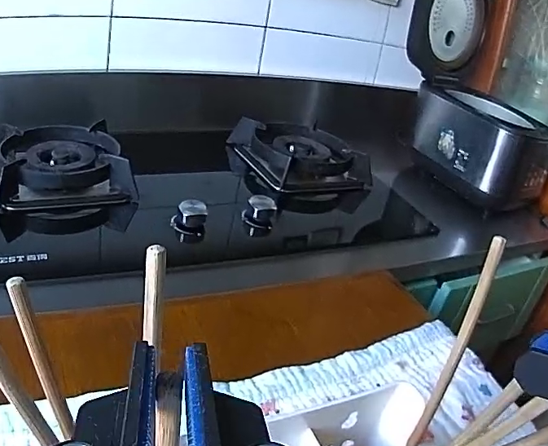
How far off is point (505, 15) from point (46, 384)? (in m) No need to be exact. About 1.27 m
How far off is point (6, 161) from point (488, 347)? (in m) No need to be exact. About 1.03 m
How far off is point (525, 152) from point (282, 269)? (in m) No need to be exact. About 0.59 m
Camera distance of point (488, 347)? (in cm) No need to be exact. About 105 cm
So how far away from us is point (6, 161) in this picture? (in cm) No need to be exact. About 64 cm
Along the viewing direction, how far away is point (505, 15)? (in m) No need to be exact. About 1.08 m
